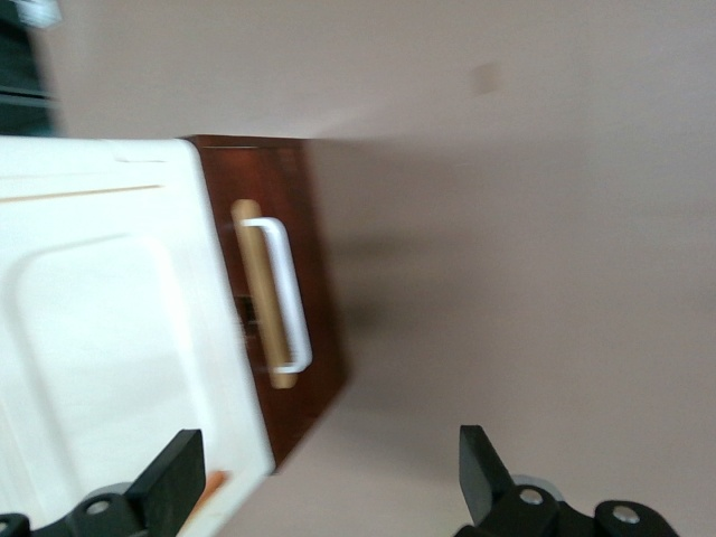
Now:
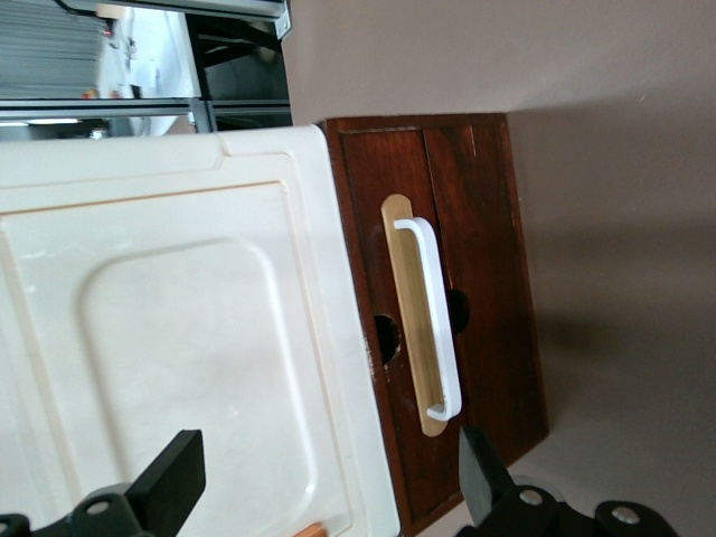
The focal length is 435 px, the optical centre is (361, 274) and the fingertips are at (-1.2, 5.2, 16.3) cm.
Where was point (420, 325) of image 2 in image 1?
[269, 302]
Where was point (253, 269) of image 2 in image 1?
[147, 259]
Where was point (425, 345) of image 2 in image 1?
[274, 317]
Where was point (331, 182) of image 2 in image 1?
[205, 188]
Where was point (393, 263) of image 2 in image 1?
[242, 253]
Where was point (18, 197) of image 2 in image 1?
out of view
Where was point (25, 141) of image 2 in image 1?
out of view
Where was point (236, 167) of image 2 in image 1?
[128, 171]
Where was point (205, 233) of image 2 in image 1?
[107, 228]
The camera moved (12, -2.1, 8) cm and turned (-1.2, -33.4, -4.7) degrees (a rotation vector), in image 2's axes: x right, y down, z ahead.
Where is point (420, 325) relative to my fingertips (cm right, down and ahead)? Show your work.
Match in image 1: (269, 302)
Lens distortion: small
Corrected for the turn = (269, 302) rotated by (1.2, 33.4, 4.7) degrees = (530, 297)
Disparity in x = 530 - 420 = 110 px
Pixels from centre = 530 - 361 = 169 px
Depth = (focal length * move right - pixels from centre * move ahead) / disparity = (435 * 12 - 169 * 8) / 110 = (5220 - 1352) / 110 = 3868 / 110 = 35.2 cm
Right of the camera = (x - centre x) * depth / focal length = (420 - 361) * 35.2 / 435 = 4.8 cm
Down from the camera = (y - centre y) * depth / focal length = (325 - 274) * 35.2 / 435 = 4.1 cm
From the fingertips = (right, down, depth) - fingertips = (4.8, 4.1, 35.2) - (-1.2, 5.2, 16.3) = (6.0, -1.1, 18.9) cm
Between the fingers? no
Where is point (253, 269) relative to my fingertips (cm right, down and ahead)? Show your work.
Match in image 1: (147, 259)
Lens distortion: small
Corrected for the turn = (147, 259) rotated by (1.2, 33.4, 4.7) degrees = (418, 246)
Disparity in x = 418 - 253 = 165 px
Pixels from centre = 418 - 361 = 57 px
Depth = (focal length * move right - pixels from centre * move ahead) / disparity = (435 * 12 - 57 * 8) / 165 = (5220 - 456) / 165 = 4764 / 165 = 28.9 cm
Right of the camera = (x - centre x) * depth / focal length = (253 - 361) * 28.9 / 435 = -7.2 cm
Down from the camera = (y - centre y) * depth / focal length = (269 - 274) * 28.9 / 435 = -0.3 cm
From the fingertips = (right, down, depth) - fingertips = (-7.2, -0.3, 28.9) - (-1.2, 5.2, 16.3) = (-6.0, -5.5, 12.6) cm
Between the fingers? no
